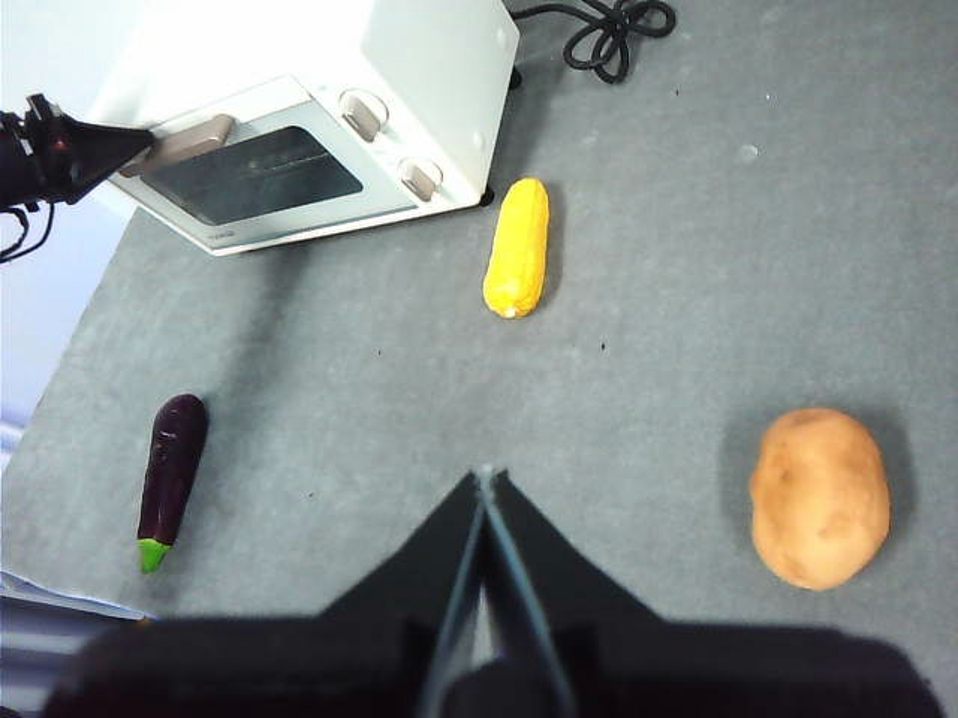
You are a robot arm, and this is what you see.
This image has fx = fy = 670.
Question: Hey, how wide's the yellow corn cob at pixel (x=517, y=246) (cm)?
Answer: About 4.3 centimetres.

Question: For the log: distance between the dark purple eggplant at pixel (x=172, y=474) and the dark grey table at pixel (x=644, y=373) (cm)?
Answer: About 44.6 centimetres.

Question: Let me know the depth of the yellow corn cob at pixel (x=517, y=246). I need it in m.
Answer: About 0.526 metres.

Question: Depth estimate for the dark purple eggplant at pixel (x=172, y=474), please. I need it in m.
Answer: About 0.632 metres.

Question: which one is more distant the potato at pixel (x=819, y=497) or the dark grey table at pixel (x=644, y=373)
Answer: The dark grey table.

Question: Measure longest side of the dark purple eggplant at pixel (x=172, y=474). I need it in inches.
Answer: About 6.4 inches.

